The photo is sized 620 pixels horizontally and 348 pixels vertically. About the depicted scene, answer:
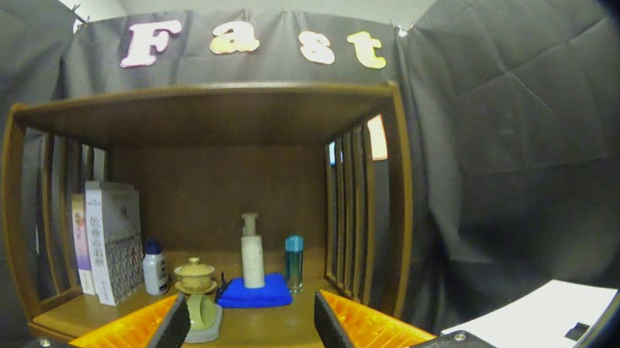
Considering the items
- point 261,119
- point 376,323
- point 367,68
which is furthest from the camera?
point 367,68

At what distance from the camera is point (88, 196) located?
0.346 metres

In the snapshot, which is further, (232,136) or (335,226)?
(335,226)

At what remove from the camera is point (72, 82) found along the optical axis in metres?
0.796

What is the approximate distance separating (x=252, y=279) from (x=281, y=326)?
165 millimetres

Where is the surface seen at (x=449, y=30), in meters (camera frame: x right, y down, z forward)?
(0.744, -0.795, 1.064)

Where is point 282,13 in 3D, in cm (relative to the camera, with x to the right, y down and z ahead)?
(-10.0, -101.9, 129.0)

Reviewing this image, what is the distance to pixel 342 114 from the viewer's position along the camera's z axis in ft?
1.346

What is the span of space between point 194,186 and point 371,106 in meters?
0.431

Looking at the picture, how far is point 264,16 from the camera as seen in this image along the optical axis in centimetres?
125.1

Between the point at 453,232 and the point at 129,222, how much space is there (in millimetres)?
1067

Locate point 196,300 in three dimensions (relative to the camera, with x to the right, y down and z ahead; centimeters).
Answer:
(-15.7, 21.4, 33.8)

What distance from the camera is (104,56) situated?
90.5cm

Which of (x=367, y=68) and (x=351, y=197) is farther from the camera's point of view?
(x=367, y=68)

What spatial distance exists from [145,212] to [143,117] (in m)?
0.325

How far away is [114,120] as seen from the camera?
1.072ft

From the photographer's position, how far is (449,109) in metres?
1.098

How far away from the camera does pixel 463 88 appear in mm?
1005

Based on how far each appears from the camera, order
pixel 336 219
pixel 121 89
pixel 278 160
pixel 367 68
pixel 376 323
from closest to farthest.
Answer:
1. pixel 376 323
2. pixel 336 219
3. pixel 278 160
4. pixel 121 89
5. pixel 367 68

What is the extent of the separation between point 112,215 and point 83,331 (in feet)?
0.804

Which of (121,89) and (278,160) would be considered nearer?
(278,160)

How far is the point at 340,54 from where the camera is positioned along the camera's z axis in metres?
1.309

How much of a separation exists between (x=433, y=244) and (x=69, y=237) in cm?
127.5
